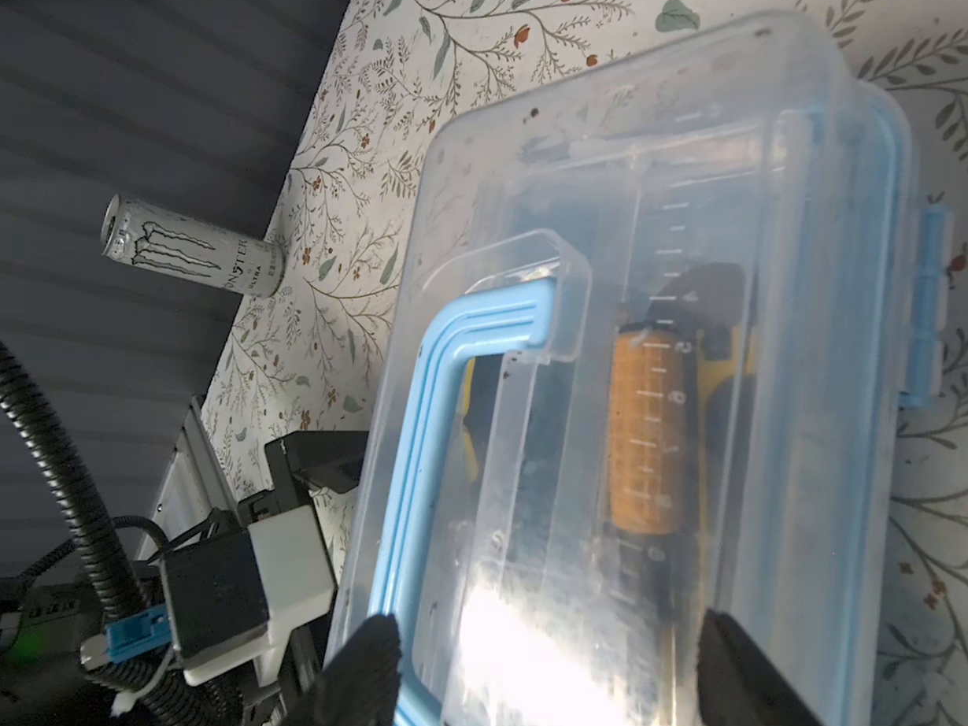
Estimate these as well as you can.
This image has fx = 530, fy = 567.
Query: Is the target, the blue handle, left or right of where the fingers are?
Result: left
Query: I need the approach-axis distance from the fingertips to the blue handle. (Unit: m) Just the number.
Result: 0.077
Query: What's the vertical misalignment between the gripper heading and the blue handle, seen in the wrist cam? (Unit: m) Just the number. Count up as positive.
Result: +0.024
